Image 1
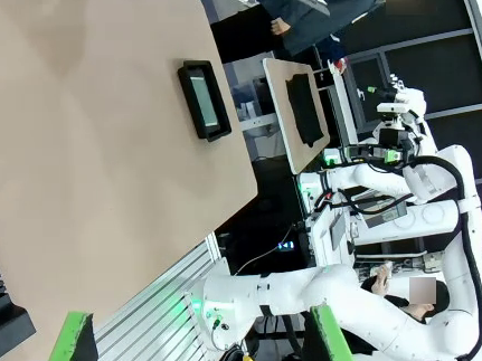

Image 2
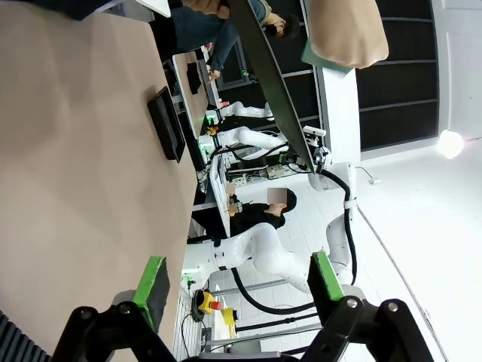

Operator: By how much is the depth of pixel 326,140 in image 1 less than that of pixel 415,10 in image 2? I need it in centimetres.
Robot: 73cm.
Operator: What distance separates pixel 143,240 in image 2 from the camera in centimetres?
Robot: 46cm.
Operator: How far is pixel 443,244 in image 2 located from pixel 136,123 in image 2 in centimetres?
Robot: 365cm.
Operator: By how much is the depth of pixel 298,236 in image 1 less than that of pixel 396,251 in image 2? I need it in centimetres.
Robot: 76cm.
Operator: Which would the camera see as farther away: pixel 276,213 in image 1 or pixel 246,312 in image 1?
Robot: Pixel 276,213 in image 1.
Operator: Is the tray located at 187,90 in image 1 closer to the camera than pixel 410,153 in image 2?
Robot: Yes.
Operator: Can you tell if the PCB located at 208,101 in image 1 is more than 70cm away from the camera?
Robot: Yes.
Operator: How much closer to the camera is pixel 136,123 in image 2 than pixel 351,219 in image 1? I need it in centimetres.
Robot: 255cm.
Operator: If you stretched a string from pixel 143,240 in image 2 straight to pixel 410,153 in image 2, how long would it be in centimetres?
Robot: 543cm.
